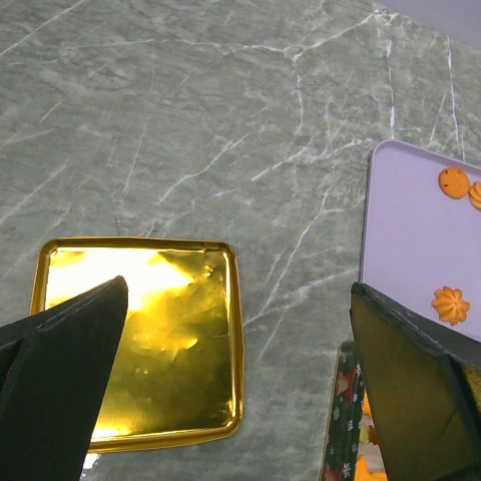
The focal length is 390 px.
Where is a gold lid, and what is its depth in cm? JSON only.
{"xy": [134, 341], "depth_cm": 34.6}
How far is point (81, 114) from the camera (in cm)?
39.3
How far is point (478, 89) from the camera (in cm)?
55.9
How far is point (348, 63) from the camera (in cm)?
50.6
